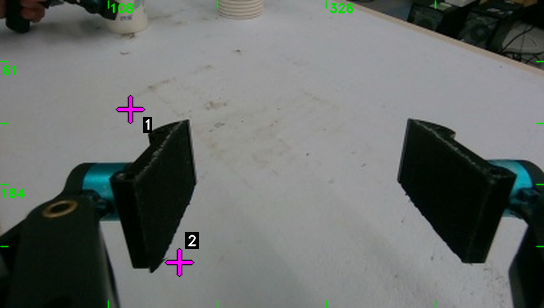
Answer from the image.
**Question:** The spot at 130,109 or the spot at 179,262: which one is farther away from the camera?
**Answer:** The spot at 130,109.

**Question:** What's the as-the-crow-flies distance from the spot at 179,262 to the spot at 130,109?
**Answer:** 6.6 inches.

